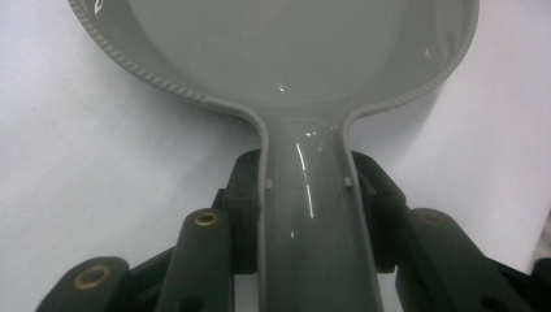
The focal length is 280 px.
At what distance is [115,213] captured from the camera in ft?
0.36

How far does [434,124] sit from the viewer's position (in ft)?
0.51

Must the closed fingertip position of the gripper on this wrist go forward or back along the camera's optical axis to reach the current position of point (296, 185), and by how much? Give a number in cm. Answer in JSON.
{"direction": "back", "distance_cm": 2.6}

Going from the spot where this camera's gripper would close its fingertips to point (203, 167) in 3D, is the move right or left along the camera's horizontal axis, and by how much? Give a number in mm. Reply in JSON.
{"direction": "left", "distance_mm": 36}

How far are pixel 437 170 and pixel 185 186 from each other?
0.409ft

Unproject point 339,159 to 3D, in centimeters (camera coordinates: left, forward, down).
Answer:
(-2.1, 9.3, 0.1)

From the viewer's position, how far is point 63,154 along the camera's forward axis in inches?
4.46

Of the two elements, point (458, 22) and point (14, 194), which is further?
point (458, 22)

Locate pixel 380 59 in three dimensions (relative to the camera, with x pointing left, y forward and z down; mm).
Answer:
(-49, 132, -46)

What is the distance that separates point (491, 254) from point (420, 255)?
11.1cm

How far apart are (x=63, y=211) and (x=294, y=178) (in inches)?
3.52

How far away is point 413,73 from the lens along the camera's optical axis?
0.393ft

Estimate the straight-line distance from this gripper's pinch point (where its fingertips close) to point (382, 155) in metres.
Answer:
0.05

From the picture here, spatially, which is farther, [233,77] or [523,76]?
[523,76]

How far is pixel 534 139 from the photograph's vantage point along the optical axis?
0.538 ft

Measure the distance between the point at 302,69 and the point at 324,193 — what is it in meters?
0.06

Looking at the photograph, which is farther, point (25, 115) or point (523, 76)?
point (523, 76)

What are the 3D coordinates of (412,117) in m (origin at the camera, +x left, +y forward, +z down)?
(-0.075, 0.154, -0.021)

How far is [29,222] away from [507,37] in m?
0.28

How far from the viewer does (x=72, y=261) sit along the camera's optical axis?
0.330ft

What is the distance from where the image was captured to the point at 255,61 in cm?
12.0

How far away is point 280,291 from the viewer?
73 millimetres

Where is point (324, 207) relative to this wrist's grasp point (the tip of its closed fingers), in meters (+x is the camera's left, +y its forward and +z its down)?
(-0.005, -0.030, 0.008)

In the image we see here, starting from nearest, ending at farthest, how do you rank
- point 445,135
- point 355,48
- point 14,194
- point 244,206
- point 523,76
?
point 244,206 → point 14,194 → point 355,48 → point 445,135 → point 523,76

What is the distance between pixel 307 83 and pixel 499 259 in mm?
127

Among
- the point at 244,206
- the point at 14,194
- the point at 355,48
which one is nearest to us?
the point at 244,206

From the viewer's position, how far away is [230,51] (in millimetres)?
120
